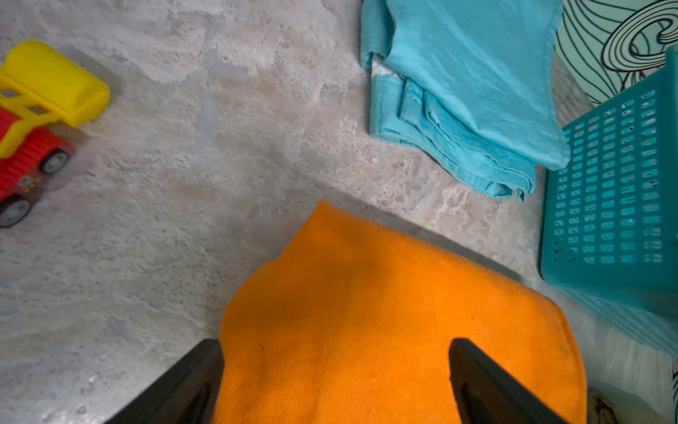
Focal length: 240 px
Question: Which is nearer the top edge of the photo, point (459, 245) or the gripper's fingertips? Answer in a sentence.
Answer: Point (459, 245) is nearer the top of the photo than the gripper's fingertips.

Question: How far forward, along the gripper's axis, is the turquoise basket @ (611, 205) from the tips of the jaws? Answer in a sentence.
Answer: Counting only the direction the gripper points, the turquoise basket @ (611, 205) is ahead of the jaw tips by 14.2 centimetres.

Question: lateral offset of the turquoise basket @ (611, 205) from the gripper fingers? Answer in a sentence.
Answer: The side-to-side move that centers the gripper on the turquoise basket @ (611, 205) is 26.2 centimetres to the right.

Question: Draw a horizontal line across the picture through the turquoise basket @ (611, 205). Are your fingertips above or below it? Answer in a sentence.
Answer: In the picture, the fingertips are below the turquoise basket @ (611, 205).

